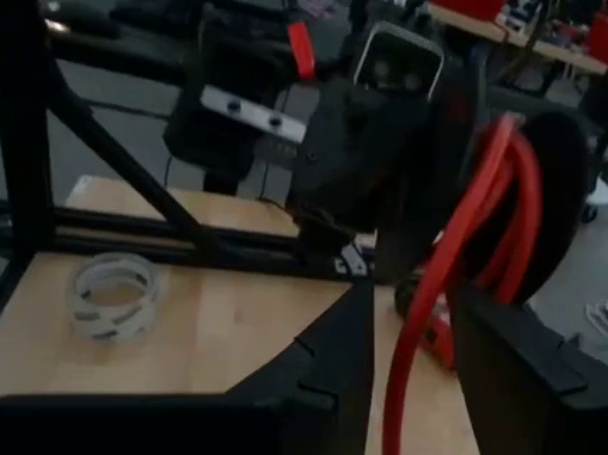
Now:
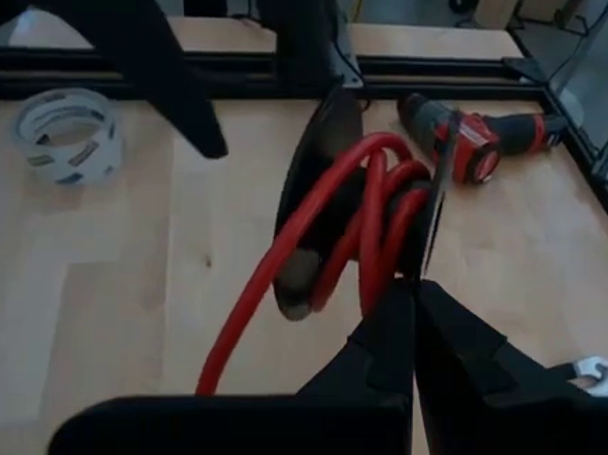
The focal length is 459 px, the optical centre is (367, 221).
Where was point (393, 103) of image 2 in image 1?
[392, 290]
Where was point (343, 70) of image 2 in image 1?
[351, 257]
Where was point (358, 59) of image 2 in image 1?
[363, 250]
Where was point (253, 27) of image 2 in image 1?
[275, 210]
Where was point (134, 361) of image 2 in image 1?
out of view
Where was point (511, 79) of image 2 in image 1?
hidden
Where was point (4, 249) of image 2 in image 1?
hidden
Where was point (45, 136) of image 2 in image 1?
[88, 291]
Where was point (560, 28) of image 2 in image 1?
hidden
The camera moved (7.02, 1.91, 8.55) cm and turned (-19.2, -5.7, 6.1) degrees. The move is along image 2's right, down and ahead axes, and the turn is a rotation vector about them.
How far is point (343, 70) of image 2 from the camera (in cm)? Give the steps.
Match in image 1: (351, 257)
Lens distortion: small
With the camera's turn undone = (351, 257) rotated by (19.2, 5.7, -6.1) degrees = (393, 100)
Disparity in x = 393 − 343 = 50 px
Pixels from centre = 393 − 367 = 26 px
Depth = (focal length × move right − pixels from centre × move ahead) / disparity = (459 × 7.02 − 26 × 8.55) / 50 = (3222.18 − 222.3) / 50 = 2999.88 / 50 = 60.0 cm
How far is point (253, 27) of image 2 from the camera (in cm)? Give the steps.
Match in image 1: (275, 210)
Lens distortion: small
With the camera's turn undone = (275, 210) rotated by (19.2, 5.7, -6.1) degrees = (309, 59)
Disparity in x = 309 − 253 = 56 px
Pixels from centre = 309 − 367 = -58 px
Depth = (focal length × move right − pixels from centre × move ahead) / disparity = (459 × 7.02 − (-58) × 8.55) / 56 = (3222.18 − (-495.9)) / 56 = 3718.08 / 56 = 66.4 cm
